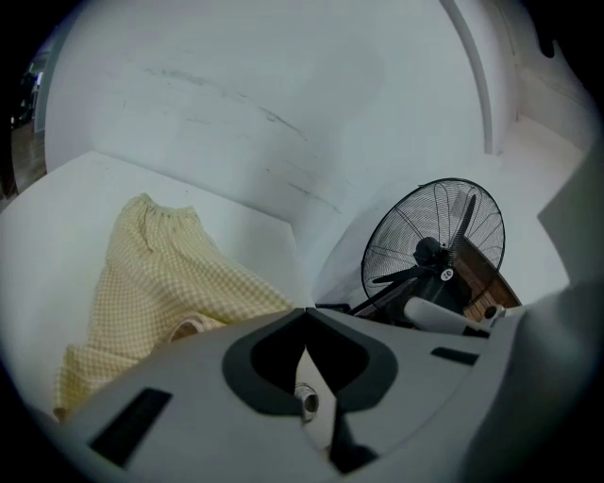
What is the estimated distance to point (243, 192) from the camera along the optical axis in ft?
1.399

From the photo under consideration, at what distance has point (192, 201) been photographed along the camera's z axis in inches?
12.39

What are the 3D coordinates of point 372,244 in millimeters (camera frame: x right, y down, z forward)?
(294, 14, 560)

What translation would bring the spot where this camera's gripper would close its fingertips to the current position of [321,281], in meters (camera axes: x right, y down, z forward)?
(0.127, 0.226, 0.856)

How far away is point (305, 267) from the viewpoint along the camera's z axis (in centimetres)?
79.4

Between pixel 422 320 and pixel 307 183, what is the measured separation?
0.471m

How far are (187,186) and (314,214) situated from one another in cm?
45.4

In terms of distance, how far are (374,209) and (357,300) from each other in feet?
3.998

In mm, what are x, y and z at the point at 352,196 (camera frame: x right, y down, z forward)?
(210, -187, 559)

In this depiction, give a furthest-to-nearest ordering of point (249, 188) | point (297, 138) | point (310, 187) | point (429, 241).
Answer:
point (429, 241), point (310, 187), point (249, 188), point (297, 138)

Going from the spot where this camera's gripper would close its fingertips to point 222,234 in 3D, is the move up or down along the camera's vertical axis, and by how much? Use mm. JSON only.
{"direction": "up", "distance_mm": 70}

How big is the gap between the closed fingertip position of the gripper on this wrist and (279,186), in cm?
42.1

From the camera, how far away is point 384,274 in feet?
2.088

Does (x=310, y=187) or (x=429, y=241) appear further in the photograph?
(x=429, y=241)

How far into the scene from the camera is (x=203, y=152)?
0.309 metres

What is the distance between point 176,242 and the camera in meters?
0.212

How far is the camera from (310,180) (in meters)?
0.466

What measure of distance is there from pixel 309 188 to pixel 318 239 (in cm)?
26.1

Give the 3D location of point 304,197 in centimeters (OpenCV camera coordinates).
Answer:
(0.9, -16.0, 50.4)

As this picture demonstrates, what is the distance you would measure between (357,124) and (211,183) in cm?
49.4

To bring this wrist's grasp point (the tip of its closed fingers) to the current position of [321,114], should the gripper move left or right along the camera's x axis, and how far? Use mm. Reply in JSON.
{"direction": "right", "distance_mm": 48}

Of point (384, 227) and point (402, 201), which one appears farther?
point (384, 227)

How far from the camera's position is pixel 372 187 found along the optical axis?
1.807 feet

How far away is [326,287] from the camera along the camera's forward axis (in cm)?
105.1

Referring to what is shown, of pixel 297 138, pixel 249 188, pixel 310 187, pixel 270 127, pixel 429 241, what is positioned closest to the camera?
pixel 270 127

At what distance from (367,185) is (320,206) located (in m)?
0.220

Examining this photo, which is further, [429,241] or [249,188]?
[429,241]
